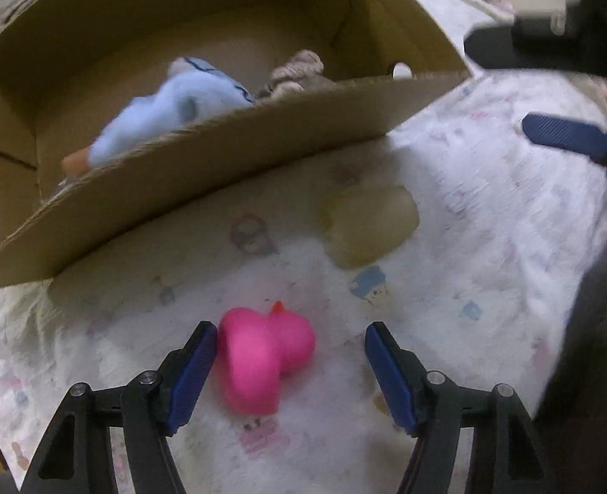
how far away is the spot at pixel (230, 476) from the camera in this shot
89 millimetres.
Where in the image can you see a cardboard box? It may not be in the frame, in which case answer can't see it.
(210, 171)
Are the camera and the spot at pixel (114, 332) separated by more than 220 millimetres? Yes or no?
No.
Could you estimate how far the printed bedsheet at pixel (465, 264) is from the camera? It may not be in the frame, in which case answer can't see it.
130 millimetres.
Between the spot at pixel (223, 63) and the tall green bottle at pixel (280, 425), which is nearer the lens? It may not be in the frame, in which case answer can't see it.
can't see it
